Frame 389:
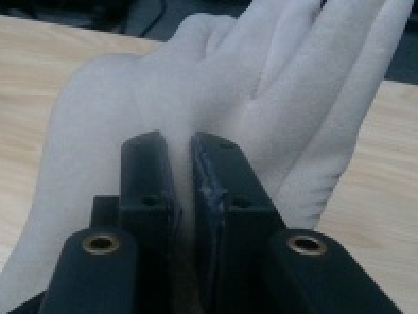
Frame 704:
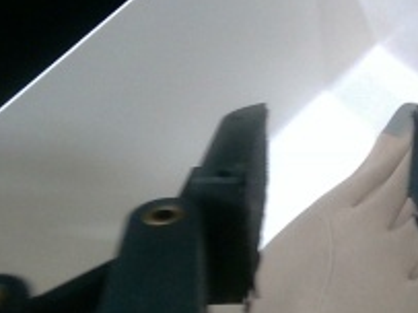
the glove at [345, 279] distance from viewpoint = 19.7 cm.
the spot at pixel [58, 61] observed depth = 22.0 cm.
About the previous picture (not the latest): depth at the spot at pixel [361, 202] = 34.3 cm.
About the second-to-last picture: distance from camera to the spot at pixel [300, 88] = 11.4 cm.
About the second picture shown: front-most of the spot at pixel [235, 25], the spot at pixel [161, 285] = The spot at pixel [161, 285].
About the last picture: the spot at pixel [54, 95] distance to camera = 23.0 cm.
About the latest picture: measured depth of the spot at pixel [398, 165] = 20.6 cm.
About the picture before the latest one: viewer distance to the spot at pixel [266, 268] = 7.4 cm.
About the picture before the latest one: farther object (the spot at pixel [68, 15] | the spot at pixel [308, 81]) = The spot at pixel [68, 15].
